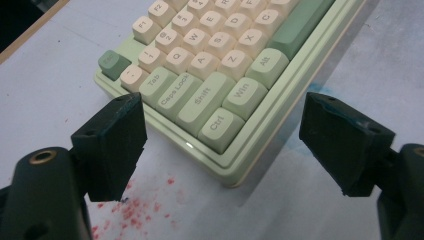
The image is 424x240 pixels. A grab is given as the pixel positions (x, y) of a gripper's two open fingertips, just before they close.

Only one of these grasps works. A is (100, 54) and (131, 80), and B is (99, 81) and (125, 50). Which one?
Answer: B

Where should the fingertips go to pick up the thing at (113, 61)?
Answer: [[94, 90], [133, 44]]

